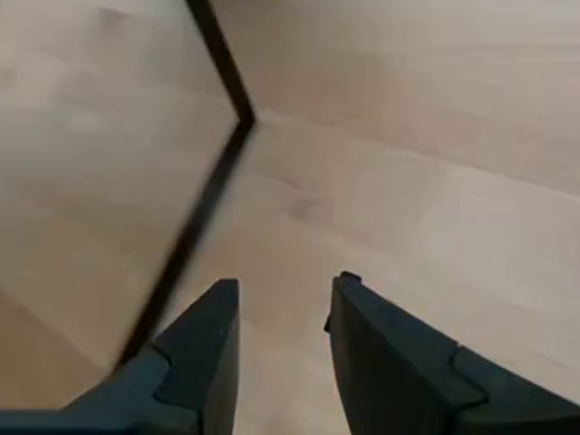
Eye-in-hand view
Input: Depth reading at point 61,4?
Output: 0.368 metres, roughly.
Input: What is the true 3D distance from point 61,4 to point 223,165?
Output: ~0.227 metres
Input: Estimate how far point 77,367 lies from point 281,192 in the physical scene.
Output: Around 0.111 metres, point to point.
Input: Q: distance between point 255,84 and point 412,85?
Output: Just about 0.077 metres.
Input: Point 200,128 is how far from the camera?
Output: 0.263 metres or so.
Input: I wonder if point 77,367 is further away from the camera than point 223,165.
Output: no
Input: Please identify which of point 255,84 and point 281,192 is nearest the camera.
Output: It looks like point 281,192 is nearer.
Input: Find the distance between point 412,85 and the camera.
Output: Close to 0.238 metres.
